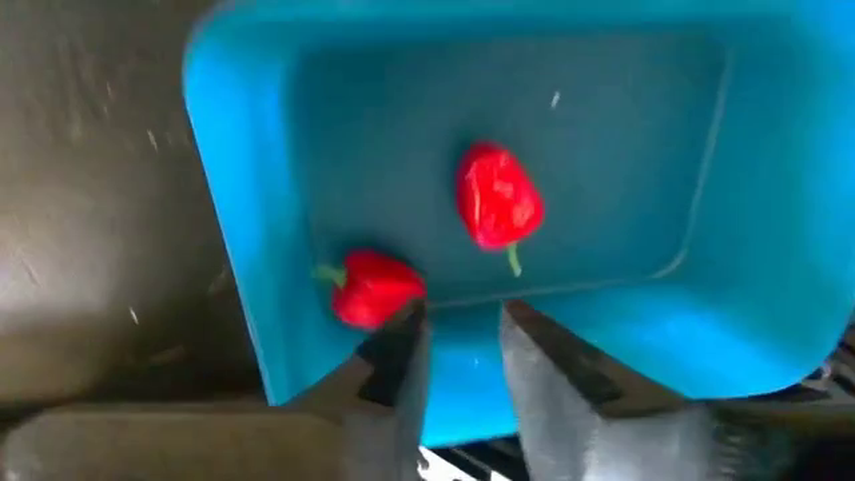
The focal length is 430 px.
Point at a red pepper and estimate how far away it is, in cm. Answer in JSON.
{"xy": [500, 202], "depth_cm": 16.7}
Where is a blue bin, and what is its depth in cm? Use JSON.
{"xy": [665, 104], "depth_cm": 17.3}
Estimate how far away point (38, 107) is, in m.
0.141
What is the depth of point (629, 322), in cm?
18.8
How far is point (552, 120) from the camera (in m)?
0.169
